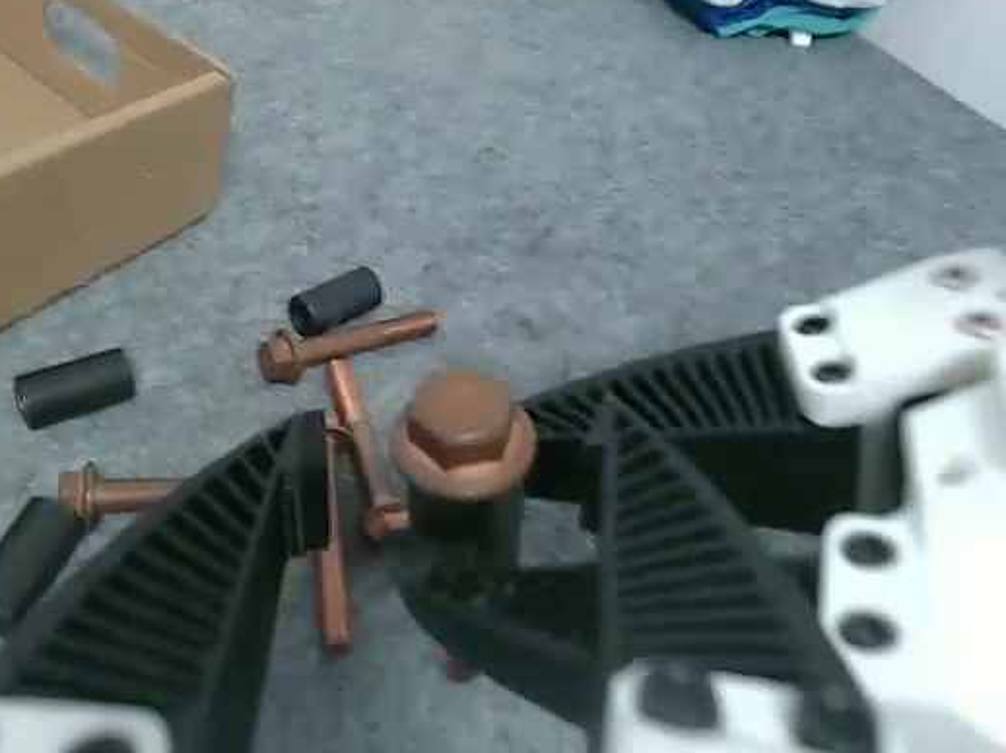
[request] What's the actual width across the copper hex-head bolt at x=465, y=441? [meters]
[reply] 0.020
